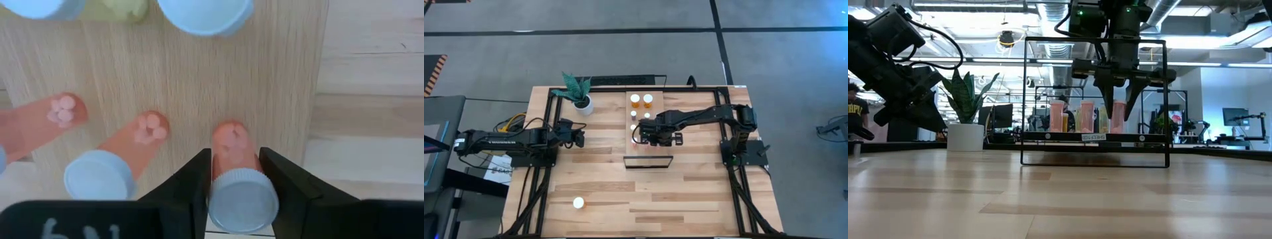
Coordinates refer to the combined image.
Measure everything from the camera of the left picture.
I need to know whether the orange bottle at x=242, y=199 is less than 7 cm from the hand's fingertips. yes
